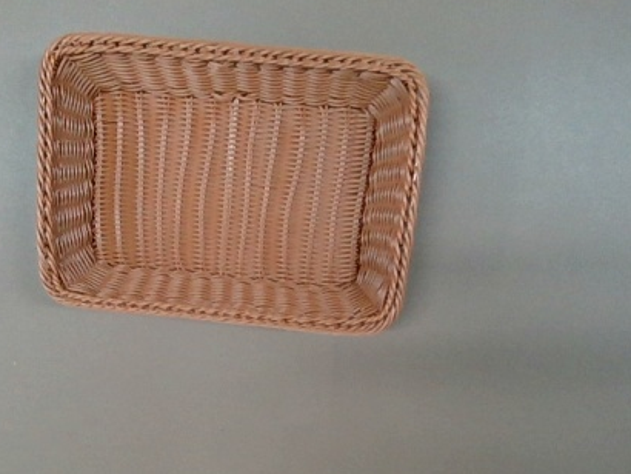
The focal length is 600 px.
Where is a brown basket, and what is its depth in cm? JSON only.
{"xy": [231, 182], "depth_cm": 59.3}
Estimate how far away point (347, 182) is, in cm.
58.5
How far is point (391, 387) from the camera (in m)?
0.633
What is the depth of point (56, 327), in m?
0.641
